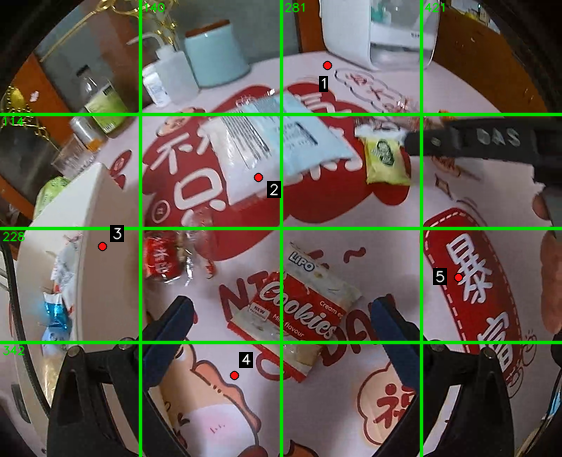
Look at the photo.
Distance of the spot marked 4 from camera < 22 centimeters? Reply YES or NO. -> YES
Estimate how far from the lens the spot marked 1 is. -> about 32.7 centimeters
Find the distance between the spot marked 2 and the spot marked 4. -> about 16.8 centimeters
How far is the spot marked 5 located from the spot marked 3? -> about 30.1 centimeters
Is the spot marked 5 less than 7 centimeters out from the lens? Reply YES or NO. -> NO
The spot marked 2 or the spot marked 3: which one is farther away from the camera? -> the spot marked 2
